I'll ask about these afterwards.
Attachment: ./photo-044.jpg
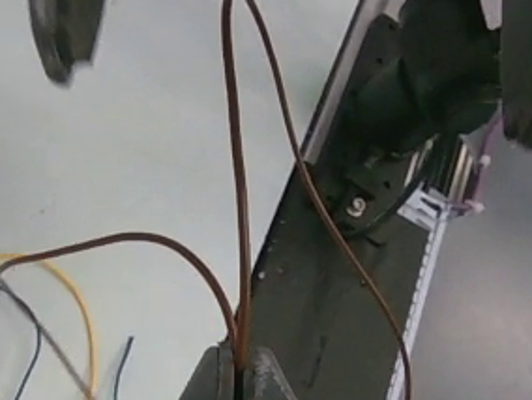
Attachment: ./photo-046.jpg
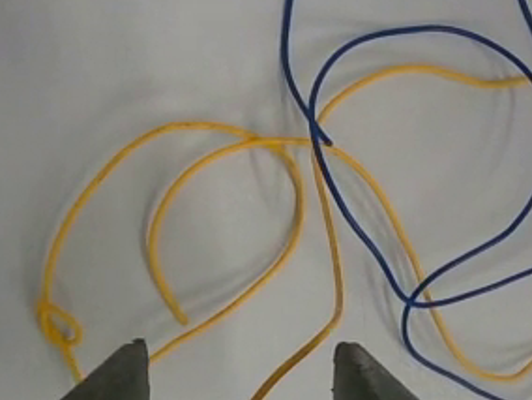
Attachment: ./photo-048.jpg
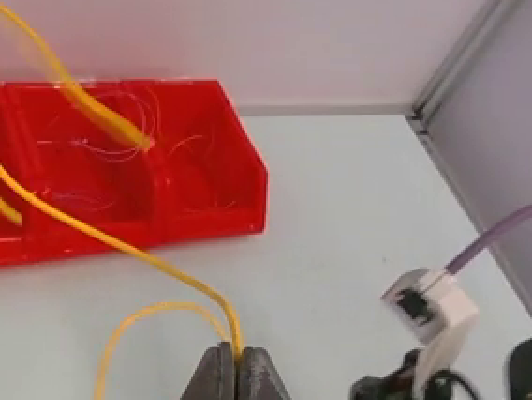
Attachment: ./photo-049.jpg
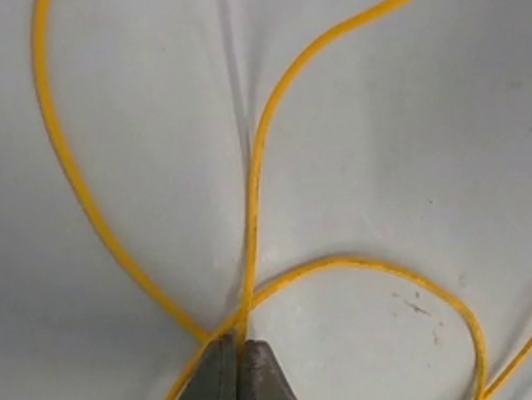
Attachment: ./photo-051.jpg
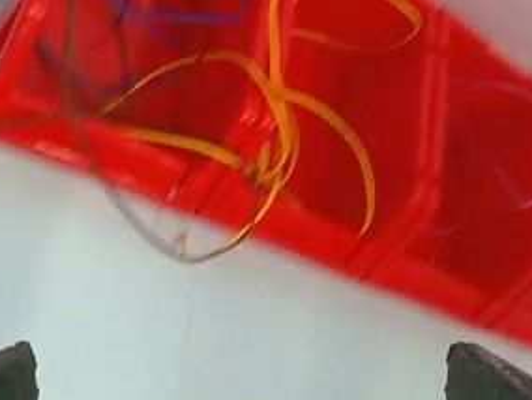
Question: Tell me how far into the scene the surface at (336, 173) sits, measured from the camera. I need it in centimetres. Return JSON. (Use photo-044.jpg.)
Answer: {"estimate_cm": 54}

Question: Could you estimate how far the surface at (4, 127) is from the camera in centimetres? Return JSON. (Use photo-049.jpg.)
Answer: {"estimate_cm": 14}

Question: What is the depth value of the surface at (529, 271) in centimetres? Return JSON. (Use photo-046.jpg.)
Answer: {"estimate_cm": 26}

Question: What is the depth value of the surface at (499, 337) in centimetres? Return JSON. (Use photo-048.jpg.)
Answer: {"estimate_cm": 86}

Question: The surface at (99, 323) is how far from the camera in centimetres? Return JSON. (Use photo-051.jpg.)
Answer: {"estimate_cm": 37}

